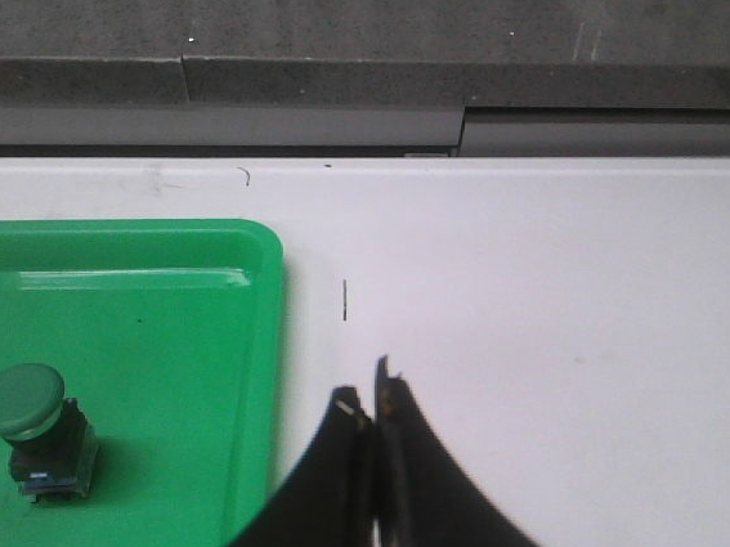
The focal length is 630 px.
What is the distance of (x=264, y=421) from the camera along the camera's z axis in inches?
13.21

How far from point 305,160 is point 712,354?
1.121 feet

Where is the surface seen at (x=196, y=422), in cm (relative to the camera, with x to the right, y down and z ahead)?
(-9.6, 8.5, 36.2)

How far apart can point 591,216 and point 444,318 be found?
0.546ft

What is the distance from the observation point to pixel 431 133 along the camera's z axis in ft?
1.810

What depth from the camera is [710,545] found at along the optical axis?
0.325 m

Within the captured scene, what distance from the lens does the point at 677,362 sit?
40.6 centimetres

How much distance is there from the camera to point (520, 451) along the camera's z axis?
1.180 ft

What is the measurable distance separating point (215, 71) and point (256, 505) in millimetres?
327

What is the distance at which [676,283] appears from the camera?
0.455m

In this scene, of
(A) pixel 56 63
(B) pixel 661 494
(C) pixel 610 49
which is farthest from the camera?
(C) pixel 610 49

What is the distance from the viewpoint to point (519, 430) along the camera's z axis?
36.9cm

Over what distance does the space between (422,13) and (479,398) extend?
1.116 feet

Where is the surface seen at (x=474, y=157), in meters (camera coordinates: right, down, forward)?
(0.098, -0.104, 0.568)

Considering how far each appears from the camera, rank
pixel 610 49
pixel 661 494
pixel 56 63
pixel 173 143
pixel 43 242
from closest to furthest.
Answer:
pixel 661 494 → pixel 43 242 → pixel 56 63 → pixel 610 49 → pixel 173 143

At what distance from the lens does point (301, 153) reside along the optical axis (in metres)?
0.570

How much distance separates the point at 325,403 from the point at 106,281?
181mm

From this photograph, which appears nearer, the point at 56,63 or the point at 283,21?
the point at 56,63

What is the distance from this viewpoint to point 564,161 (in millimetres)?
559

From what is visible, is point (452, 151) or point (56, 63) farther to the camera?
point (452, 151)

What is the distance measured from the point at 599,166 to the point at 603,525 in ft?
1.068

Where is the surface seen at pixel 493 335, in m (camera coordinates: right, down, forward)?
(0.085, 0.041, 0.418)
